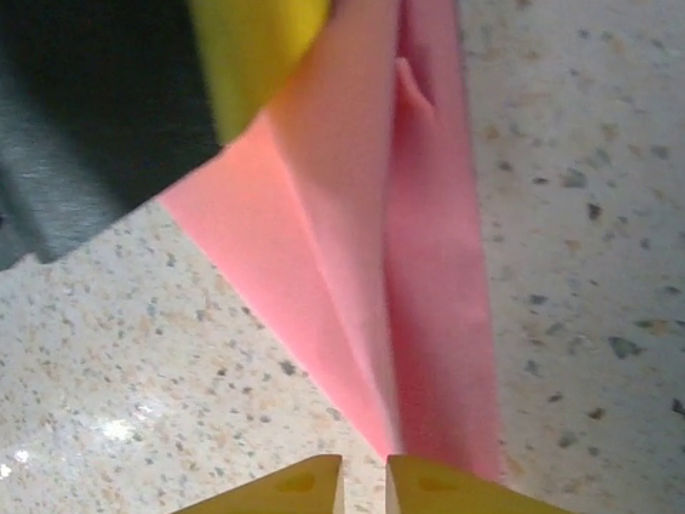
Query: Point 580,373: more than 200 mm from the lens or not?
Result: No
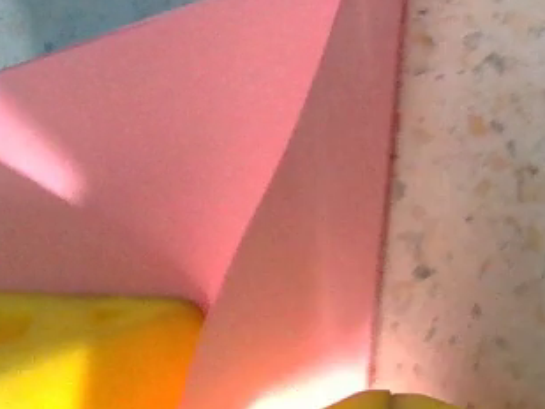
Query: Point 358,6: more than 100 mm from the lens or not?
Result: No
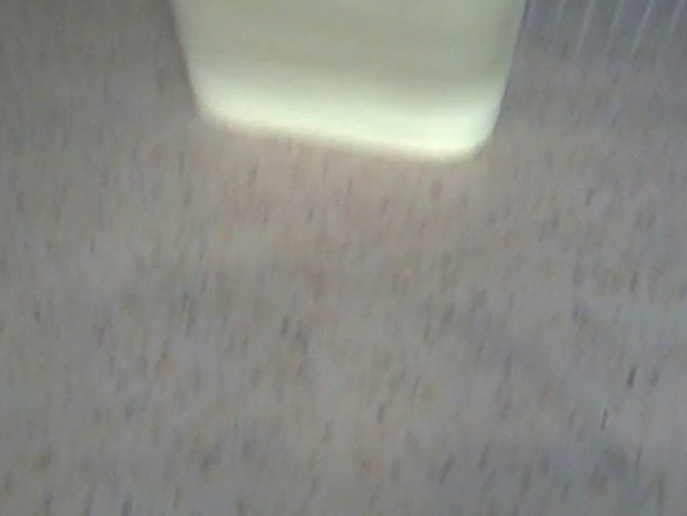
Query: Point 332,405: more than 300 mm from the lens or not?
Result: No
